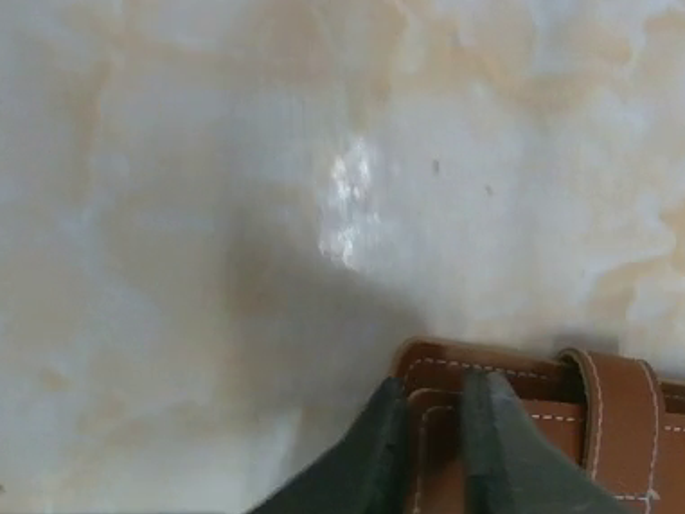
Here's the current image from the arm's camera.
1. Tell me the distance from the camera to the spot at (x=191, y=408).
approximately 14.3 cm
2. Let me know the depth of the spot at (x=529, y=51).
approximately 14.5 cm
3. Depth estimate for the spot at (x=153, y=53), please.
approximately 12.3 cm
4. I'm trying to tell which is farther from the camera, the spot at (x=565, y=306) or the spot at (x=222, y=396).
the spot at (x=565, y=306)
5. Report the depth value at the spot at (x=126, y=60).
approximately 12.2 cm
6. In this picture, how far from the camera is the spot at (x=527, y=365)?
approximately 15.8 cm
